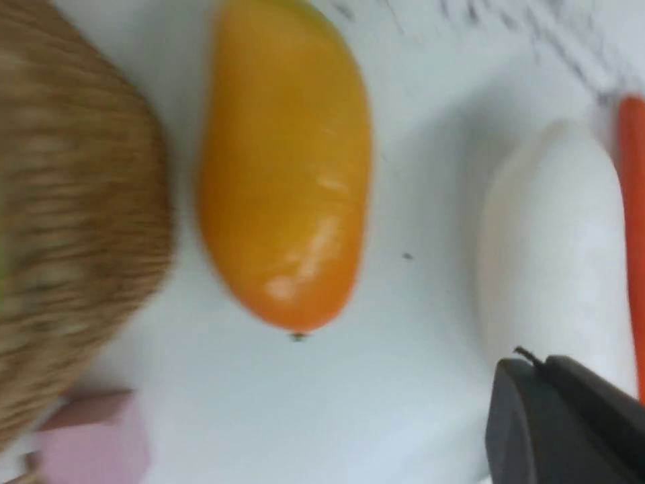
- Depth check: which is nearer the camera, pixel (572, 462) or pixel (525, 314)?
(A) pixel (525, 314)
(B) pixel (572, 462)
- B
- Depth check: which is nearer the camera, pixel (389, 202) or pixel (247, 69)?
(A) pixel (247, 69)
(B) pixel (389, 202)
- A
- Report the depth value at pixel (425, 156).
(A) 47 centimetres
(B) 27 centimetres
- B
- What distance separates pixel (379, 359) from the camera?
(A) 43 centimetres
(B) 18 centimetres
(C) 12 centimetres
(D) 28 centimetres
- D
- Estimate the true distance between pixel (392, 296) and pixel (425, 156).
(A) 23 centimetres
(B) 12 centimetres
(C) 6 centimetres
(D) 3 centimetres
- C
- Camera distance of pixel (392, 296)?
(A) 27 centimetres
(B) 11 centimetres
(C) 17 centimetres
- A
